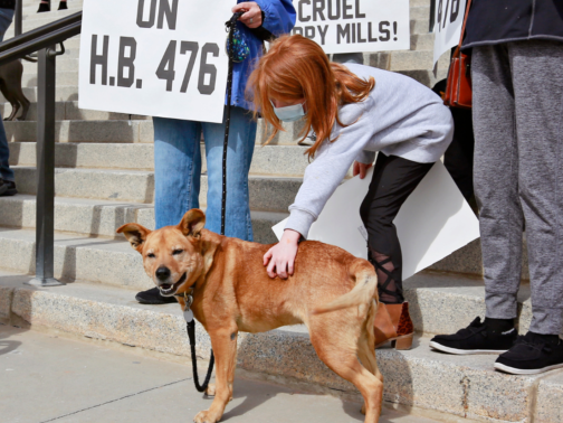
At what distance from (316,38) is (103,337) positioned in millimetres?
3137

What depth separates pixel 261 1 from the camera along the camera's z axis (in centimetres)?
366

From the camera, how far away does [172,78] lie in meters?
3.65

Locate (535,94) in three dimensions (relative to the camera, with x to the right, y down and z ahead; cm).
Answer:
(89, -41, 292)

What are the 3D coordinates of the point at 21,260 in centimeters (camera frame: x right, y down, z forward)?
(-166, 31, 480)

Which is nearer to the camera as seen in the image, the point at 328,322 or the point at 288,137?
the point at 328,322

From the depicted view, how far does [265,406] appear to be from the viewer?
10.0 ft

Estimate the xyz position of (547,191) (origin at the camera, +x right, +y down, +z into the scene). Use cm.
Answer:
(94, -7, 293)

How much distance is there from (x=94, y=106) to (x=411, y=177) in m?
1.61

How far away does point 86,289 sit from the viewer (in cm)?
425

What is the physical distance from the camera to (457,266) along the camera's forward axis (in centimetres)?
394

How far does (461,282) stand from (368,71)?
1208 mm

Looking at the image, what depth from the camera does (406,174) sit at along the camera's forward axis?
126 inches

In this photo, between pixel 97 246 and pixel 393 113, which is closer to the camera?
pixel 393 113

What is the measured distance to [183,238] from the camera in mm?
2729

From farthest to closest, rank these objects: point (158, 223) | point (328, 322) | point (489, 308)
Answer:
1. point (158, 223)
2. point (489, 308)
3. point (328, 322)

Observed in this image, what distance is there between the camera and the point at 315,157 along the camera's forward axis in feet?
9.94

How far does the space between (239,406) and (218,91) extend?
1.42 metres

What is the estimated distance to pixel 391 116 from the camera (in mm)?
3056

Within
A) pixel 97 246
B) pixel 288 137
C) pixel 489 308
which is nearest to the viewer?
pixel 489 308

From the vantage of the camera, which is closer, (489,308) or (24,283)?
(489,308)

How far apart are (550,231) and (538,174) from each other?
0.68 feet

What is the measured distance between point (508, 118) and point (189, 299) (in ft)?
4.59
